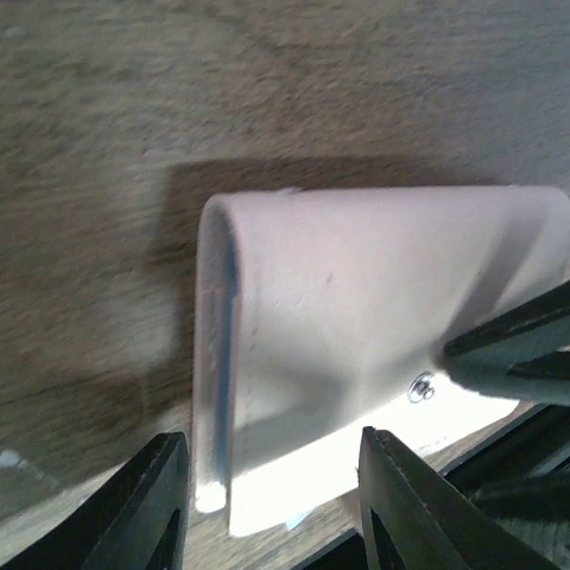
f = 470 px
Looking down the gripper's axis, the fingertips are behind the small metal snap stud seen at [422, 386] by 23mm.
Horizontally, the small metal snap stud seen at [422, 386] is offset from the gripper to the right.
